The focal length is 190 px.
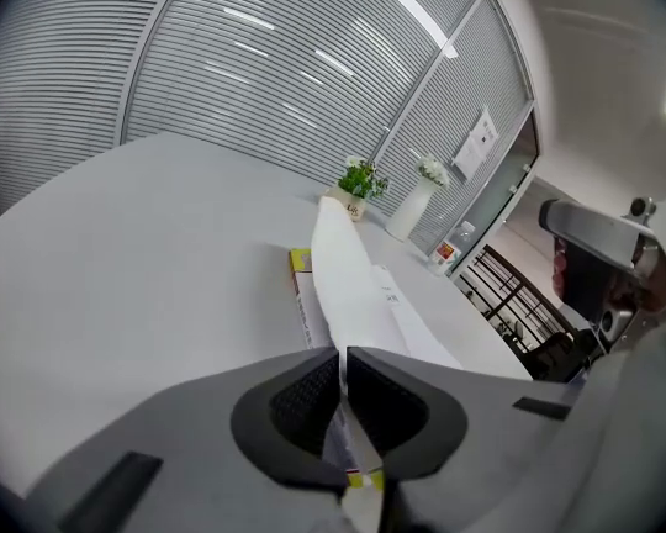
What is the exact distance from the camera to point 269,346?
0.156 metres

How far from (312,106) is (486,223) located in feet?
8.057

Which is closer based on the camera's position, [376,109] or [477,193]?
[376,109]

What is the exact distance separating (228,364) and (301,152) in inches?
33.46

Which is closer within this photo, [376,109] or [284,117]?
[284,117]

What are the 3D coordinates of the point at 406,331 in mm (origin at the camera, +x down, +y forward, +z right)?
(91, 240, 100)

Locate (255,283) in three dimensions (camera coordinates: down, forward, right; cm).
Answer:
(2.0, 20.5, -8.8)

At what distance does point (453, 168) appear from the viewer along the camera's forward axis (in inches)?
42.09

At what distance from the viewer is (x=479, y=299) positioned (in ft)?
8.036

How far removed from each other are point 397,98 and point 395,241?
0.735 metres

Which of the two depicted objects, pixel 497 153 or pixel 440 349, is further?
pixel 497 153

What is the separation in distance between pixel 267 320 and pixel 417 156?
3.859 ft

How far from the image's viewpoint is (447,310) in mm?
379

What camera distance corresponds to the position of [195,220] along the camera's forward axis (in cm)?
23.3

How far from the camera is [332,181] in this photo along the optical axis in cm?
89.0

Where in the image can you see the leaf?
[348,275]

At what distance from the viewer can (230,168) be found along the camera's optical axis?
45.0 cm

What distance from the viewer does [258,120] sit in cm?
58.9
